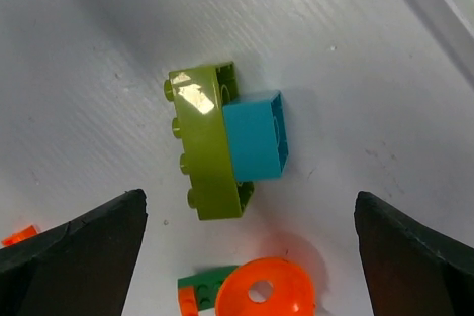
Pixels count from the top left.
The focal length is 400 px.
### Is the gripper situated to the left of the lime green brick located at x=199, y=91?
No

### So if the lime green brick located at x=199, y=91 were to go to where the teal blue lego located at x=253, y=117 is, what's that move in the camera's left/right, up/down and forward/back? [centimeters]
2.1 cm to the right; 1.0 cm down; 0.0 cm back

